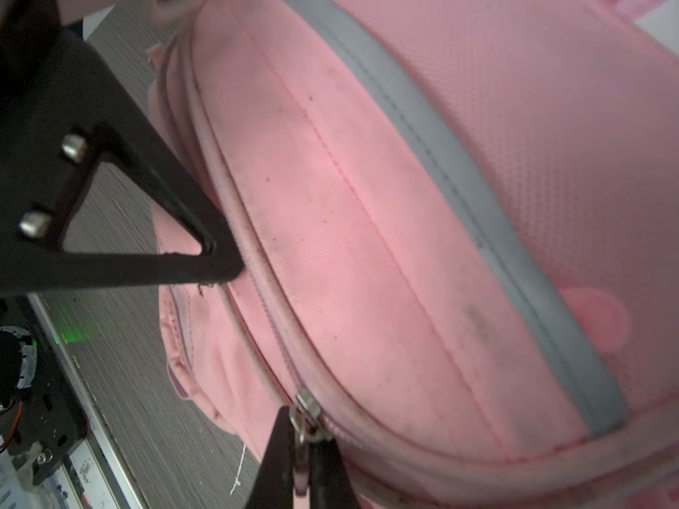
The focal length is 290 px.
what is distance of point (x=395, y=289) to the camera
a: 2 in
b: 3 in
b

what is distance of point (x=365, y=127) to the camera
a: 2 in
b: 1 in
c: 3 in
c

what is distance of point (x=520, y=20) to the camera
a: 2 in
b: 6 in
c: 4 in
c

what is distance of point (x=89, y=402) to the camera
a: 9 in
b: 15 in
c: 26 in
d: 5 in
a

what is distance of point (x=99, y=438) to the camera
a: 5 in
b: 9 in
b

